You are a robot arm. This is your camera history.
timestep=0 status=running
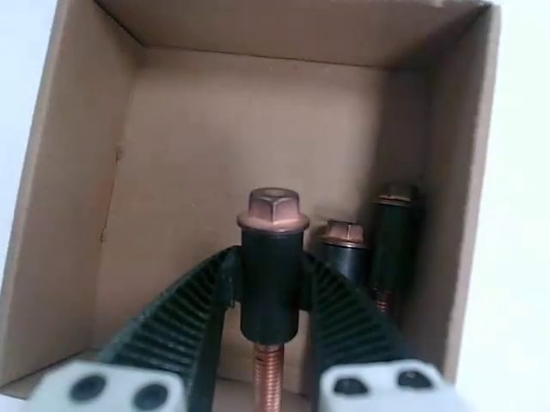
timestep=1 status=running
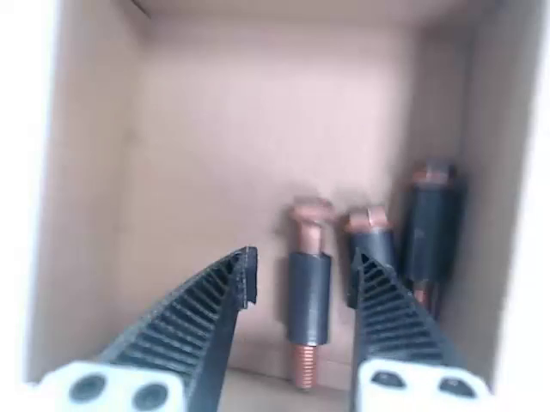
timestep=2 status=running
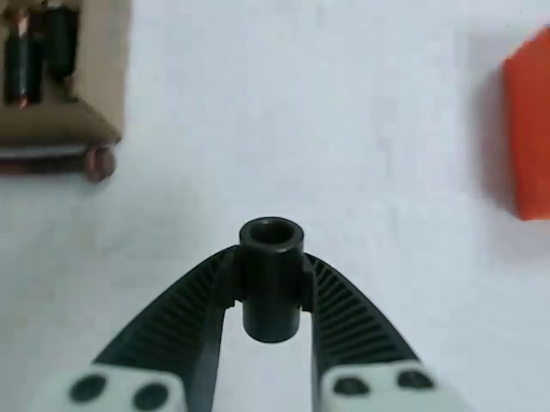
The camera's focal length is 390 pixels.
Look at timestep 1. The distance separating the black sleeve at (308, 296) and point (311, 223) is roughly three centimetres.
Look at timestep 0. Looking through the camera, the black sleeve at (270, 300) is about twelve centimetres away.
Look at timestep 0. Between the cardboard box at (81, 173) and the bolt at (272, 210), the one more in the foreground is the bolt.
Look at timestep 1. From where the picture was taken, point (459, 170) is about fifteen centimetres away.
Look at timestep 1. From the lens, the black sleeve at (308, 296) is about fifteen centimetres away.
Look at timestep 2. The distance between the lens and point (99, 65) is nineteen centimetres.
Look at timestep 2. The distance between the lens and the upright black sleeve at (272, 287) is twelve centimetres.
